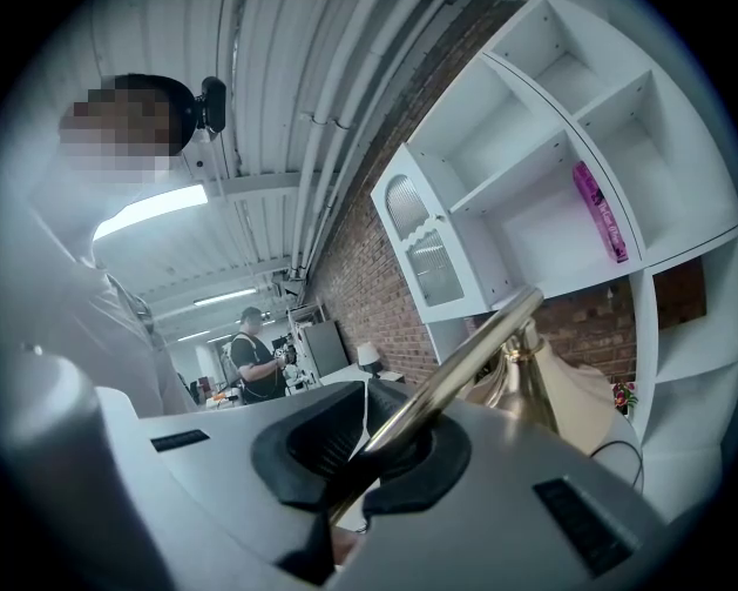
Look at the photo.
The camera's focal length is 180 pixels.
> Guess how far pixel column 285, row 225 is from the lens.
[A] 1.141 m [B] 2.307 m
B
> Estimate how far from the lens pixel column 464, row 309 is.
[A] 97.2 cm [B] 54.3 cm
B
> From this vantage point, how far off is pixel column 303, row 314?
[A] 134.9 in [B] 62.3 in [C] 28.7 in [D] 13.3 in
A
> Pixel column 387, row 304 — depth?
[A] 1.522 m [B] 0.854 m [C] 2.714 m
A
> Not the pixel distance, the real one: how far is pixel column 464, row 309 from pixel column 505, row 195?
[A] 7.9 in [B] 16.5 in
B
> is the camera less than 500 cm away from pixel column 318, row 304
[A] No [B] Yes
B
